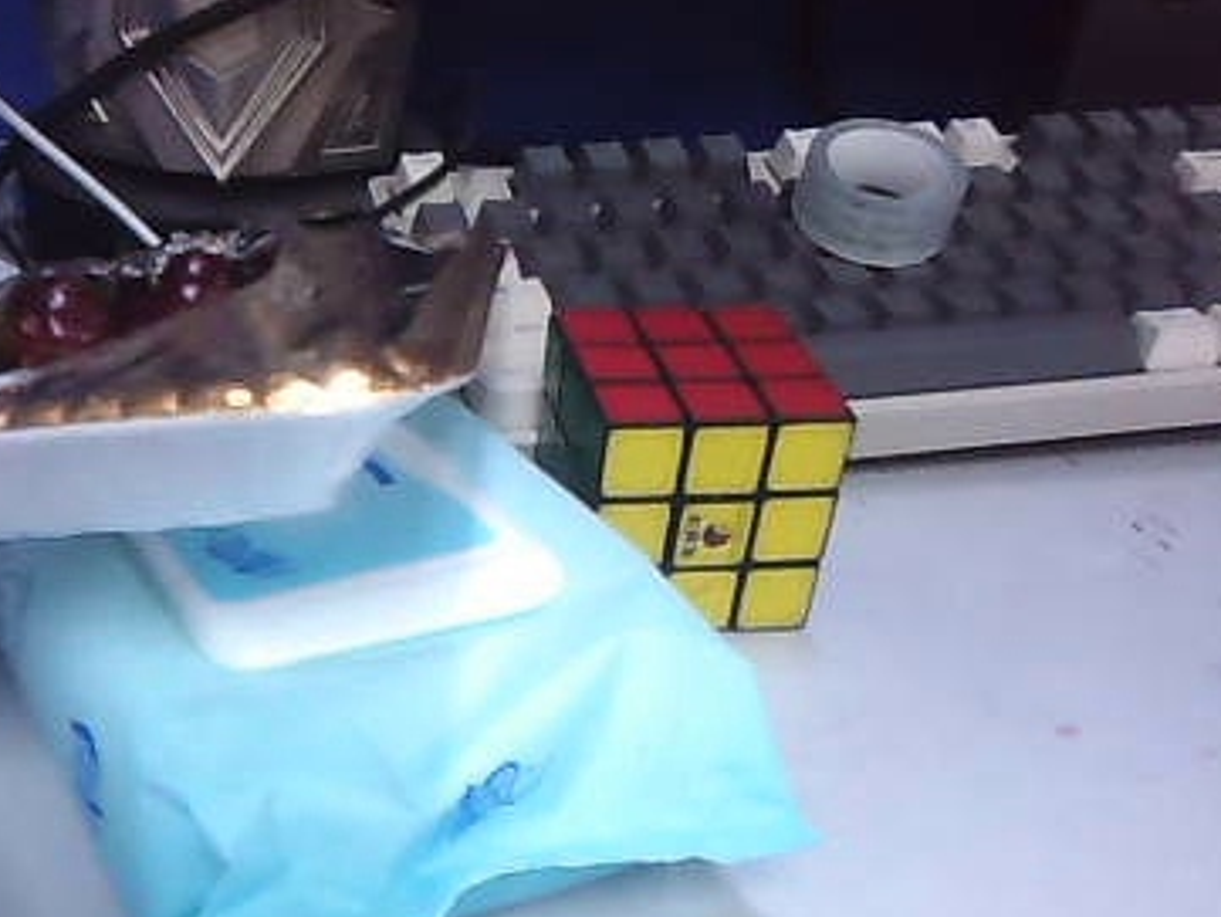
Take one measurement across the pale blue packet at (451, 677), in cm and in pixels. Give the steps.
True span ≈ 11.4 cm
Opposite edges: (77, 795), (690, 602)
Span in the image = √((690 - 77)² + (795 - 602)²) = 643 px
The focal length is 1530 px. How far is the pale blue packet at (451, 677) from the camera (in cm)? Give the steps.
Distance from the camera = focal length × true span / span in the image = 1530 × 11.4 / 643 = 27.1 cm
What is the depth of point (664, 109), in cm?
59.6
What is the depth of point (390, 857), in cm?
24.0
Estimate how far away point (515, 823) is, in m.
0.251
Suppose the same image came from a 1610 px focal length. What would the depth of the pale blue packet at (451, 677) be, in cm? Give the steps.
Distance from the camera = focal length × true span / span in the image = 1610 × 11.4 / 643 = 28.5 cm
